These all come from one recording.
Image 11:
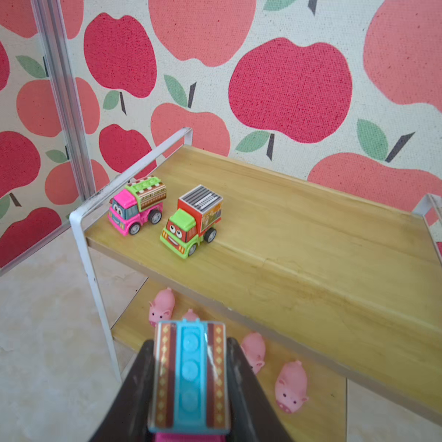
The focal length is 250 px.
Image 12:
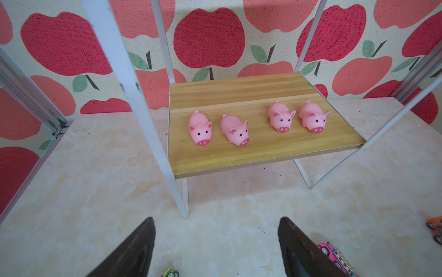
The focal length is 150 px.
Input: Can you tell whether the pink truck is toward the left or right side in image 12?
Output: right
